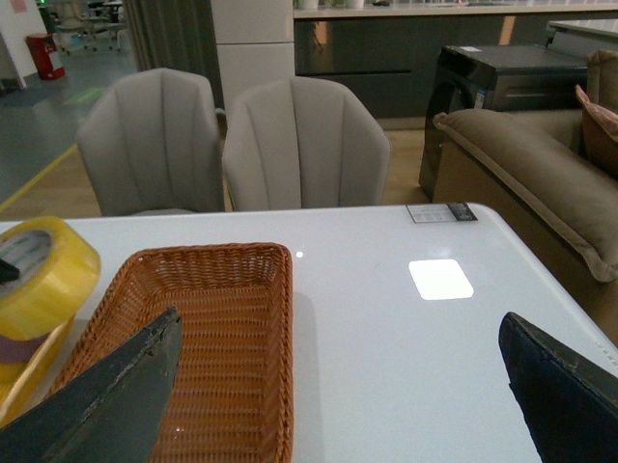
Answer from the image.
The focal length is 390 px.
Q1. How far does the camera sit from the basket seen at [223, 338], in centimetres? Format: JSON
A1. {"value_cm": 51.1}

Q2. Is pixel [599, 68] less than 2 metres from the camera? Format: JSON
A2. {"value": true}

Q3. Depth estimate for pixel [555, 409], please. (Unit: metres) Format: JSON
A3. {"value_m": 0.079}

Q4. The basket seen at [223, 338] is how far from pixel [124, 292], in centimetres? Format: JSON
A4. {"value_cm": 14.7}

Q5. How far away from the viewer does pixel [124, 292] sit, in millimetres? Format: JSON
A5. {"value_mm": 514}

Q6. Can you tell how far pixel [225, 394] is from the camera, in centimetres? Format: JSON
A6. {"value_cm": 44.7}

